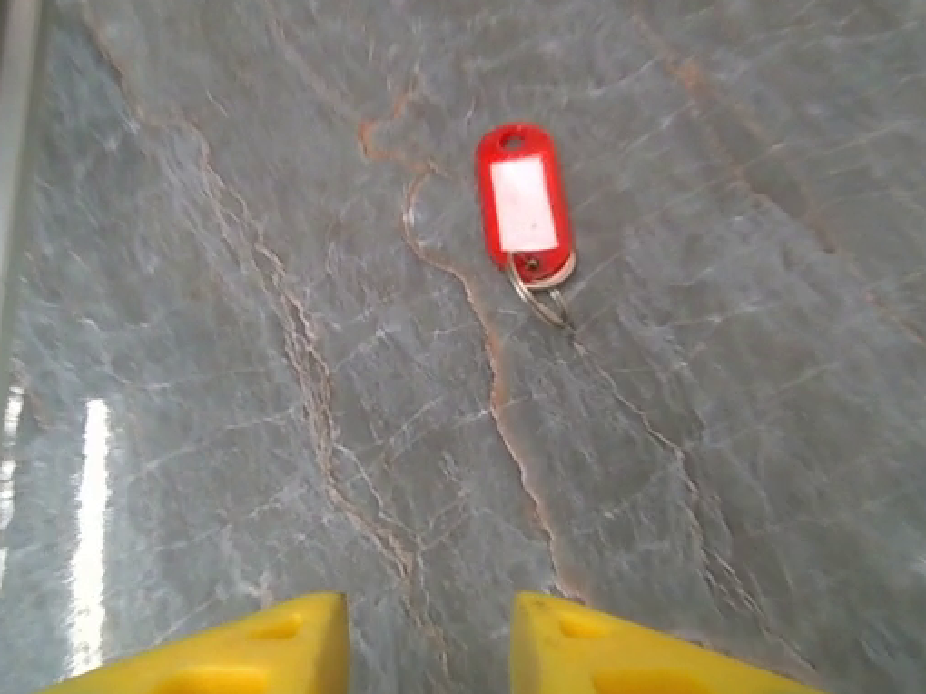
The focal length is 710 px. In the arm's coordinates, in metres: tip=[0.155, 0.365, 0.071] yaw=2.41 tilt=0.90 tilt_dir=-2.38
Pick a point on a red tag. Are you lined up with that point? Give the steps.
Red tag: pixel (525, 215)
Spot straight below the gripper: (406, 650)
Gap right in the picture ≈ 0.030 m
Gap up in the picture ≈ 0.103 m
Picture right, in the arm's axes = (cos(yaw), sin(yaw)) = (cos(2.41), sin(2.41)) = (-0.744, 0.668)
Picture up, in the arm's axes = (-sin(yaw), cos(yaw)) = (-0.668, -0.744)
Move = gap right × picture right + gap up × picture up = 0.030 × (-0.744, 0.668) + 0.103 × (-0.668, -0.744) = (-0.091, -0.057) m
Target = tip + move = (0.155, 0.365) + (-0.091, -0.057) = (0.064, 0.308) m
Length of the move = √((-0.091)² + (-0.057)²) = 0.107 m
Lined up (within 0.02 m)? 0.107 ≥ 0.02, so no
